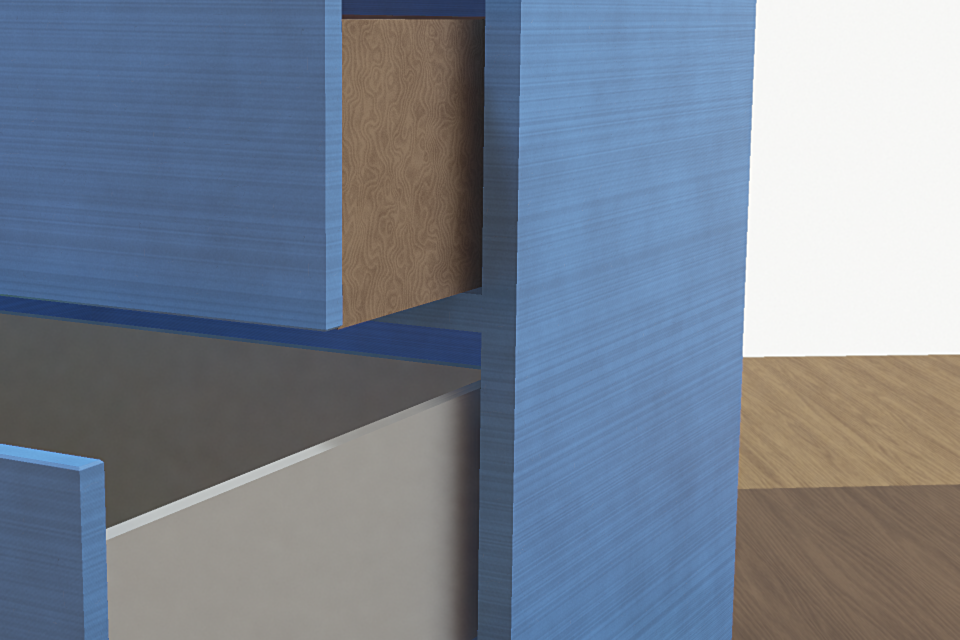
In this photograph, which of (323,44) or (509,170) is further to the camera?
(509,170)

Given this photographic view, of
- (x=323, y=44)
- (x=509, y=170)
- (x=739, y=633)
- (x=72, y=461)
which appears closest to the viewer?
(x=72, y=461)

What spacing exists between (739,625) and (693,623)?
37.0 cm

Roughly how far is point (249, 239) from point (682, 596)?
42.2 centimetres

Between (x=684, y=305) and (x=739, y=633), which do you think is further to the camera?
(x=739, y=633)

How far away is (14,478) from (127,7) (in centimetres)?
22.0

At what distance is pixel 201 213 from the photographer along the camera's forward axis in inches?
27.46

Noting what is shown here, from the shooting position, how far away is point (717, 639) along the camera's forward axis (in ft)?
3.504

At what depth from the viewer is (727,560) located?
107.1 cm

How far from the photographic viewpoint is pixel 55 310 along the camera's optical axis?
4.109 ft

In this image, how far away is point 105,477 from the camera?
968 mm

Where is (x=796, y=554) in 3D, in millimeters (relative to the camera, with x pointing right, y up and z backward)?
(283, -210, -1563)

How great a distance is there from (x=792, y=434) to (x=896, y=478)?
0.474m

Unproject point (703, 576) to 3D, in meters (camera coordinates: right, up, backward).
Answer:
(0.132, -0.152, -1.033)

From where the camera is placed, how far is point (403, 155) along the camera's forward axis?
0.724 m

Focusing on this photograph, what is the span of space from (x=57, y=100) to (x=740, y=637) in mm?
809

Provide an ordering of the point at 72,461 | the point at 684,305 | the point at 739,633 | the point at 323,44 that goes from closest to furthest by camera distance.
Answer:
the point at 72,461, the point at 323,44, the point at 684,305, the point at 739,633

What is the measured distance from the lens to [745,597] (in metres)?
1.447

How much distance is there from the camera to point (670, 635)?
99.1 cm

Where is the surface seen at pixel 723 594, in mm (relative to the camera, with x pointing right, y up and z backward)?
(149, -168, -1071)

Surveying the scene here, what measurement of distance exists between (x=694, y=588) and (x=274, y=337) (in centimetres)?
36.2

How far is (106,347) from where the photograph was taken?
953 millimetres
